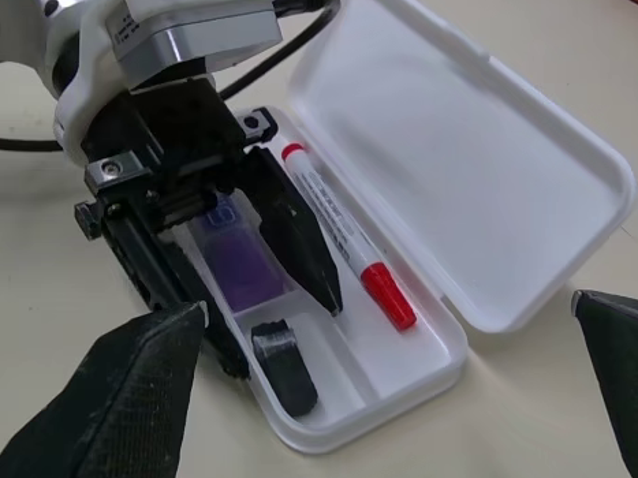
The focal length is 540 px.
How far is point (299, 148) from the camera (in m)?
0.30
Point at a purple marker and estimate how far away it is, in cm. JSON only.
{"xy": [238, 261], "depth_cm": 24.9}
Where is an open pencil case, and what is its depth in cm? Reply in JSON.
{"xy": [484, 175], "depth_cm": 22.7}
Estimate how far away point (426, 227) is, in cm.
24.7
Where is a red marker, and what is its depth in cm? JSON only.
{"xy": [338, 232], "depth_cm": 26.8}
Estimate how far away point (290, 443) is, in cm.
19.9
